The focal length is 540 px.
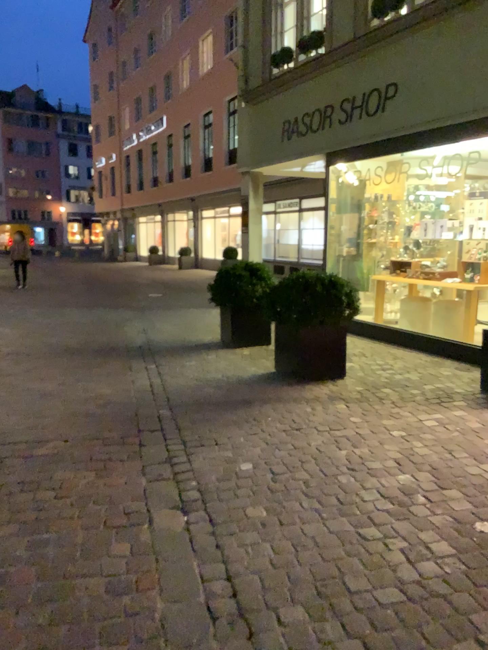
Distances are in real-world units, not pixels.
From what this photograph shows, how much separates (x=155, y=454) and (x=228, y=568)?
120cm

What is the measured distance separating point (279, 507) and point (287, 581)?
0.55 meters

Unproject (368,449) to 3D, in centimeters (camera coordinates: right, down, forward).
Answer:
(75, 78, 321)

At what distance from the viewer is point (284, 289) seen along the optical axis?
4695 mm

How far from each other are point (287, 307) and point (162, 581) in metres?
2.99

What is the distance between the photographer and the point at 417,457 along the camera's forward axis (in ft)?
10.1

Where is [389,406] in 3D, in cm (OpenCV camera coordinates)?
(108, 65, 399)

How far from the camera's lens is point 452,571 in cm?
205

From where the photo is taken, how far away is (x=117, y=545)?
7.28 ft

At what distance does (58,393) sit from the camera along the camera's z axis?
430cm

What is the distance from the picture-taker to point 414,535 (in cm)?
229

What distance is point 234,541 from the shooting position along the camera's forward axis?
2283 millimetres

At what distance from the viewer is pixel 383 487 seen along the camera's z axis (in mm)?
2723

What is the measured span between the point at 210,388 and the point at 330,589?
273 cm

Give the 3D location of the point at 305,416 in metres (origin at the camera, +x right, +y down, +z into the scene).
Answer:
(0.44, 0.70, 3.85)

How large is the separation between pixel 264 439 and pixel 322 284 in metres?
1.68

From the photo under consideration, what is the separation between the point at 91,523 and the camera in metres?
2.38

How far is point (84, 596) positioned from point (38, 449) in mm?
1435
